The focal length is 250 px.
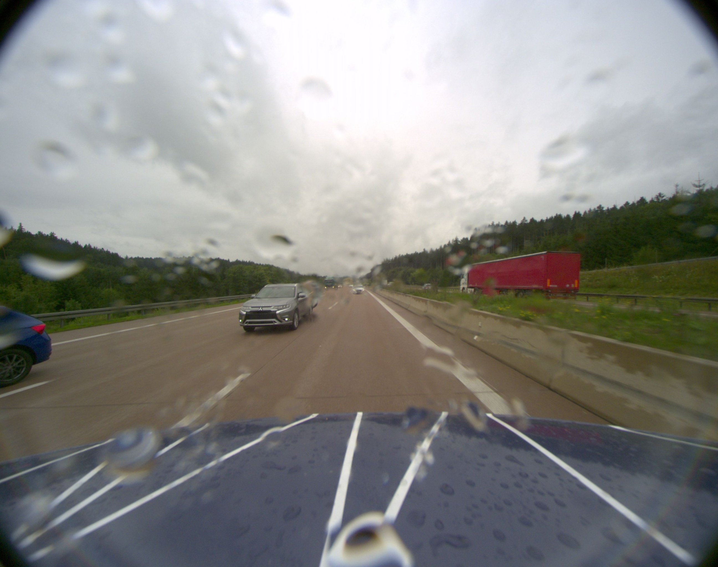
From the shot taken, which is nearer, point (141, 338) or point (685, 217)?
point (141, 338)

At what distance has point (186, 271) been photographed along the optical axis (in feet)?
238

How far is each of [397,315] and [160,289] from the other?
75290 mm

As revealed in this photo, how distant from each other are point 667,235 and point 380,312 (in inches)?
1593

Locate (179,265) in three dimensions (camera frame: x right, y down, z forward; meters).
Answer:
(-54.77, -6.30, 76.29)

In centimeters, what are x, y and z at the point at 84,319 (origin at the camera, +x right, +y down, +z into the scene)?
(-1284, 152, 1172)

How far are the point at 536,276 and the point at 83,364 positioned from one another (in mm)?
25192

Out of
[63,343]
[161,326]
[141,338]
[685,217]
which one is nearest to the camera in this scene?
[63,343]

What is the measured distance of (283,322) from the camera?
8.11 metres

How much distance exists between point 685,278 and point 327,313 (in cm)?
3014

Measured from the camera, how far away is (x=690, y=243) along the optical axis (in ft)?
93.8

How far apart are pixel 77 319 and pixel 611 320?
18295 millimetres

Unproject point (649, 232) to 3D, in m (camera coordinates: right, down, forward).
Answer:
(37.42, -6.94, 32.63)

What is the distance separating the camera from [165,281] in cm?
7140

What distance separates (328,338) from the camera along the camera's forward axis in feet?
25.9

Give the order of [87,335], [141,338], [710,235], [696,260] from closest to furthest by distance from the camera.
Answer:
[141,338] → [87,335] → [696,260] → [710,235]

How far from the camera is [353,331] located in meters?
8.93

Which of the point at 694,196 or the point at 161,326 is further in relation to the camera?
the point at 694,196

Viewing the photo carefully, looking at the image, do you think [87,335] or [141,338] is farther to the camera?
[87,335]

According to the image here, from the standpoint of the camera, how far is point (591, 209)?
41.5 meters

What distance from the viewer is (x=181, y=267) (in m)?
76.1

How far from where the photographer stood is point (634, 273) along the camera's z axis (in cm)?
2623

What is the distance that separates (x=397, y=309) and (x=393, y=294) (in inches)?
251
